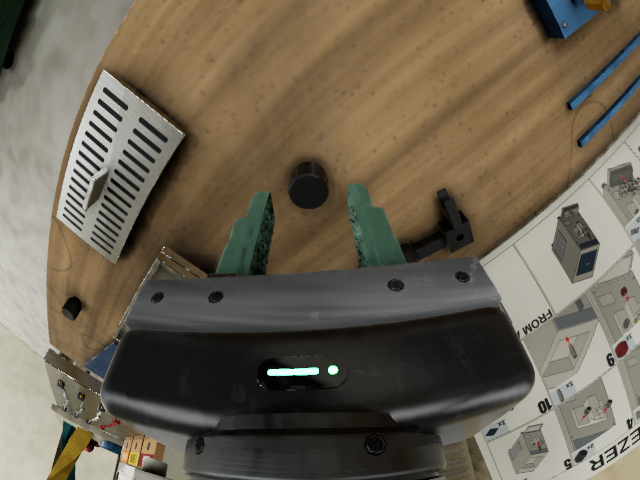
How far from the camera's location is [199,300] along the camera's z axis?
0.072 meters

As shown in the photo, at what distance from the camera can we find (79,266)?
0.248m

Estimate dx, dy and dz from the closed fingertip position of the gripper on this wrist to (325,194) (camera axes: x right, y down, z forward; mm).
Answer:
(9, -7, 14)

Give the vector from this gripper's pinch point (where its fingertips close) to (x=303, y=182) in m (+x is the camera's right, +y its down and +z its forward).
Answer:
(-0.005, -0.014, 0.009)

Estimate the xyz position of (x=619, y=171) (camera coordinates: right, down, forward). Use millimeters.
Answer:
(322, -74, 158)

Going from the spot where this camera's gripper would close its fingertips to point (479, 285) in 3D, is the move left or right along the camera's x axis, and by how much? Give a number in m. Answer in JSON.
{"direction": "right", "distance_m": 0.051}

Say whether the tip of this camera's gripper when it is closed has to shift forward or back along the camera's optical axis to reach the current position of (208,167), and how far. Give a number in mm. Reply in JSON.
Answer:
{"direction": "forward", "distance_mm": 29}

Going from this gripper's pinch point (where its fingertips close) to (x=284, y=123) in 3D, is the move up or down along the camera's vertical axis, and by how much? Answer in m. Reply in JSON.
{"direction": "up", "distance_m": 0.058}

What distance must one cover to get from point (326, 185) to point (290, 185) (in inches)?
0.91

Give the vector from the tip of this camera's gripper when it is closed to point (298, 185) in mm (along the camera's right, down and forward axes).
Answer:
(-8, -12, 10)

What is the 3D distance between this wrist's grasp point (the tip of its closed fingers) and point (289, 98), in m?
0.073

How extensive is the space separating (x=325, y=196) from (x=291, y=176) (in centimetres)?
2.8

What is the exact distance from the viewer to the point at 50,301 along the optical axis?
11.56 inches

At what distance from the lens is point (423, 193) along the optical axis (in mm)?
210

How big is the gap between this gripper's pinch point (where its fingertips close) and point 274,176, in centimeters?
5.3

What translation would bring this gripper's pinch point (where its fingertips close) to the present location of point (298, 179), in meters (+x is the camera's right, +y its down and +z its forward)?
(-0.008, -0.015, 0.007)

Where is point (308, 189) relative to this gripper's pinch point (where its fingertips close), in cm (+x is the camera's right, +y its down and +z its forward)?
(-0.2, -1.0, 1.2)

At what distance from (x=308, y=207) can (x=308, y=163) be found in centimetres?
3.1

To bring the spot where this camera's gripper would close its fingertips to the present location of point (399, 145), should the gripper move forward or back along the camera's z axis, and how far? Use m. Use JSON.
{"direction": "forward", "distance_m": 0.024}

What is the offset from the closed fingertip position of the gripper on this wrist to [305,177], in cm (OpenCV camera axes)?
(-0.3, -1.7, 0.7)
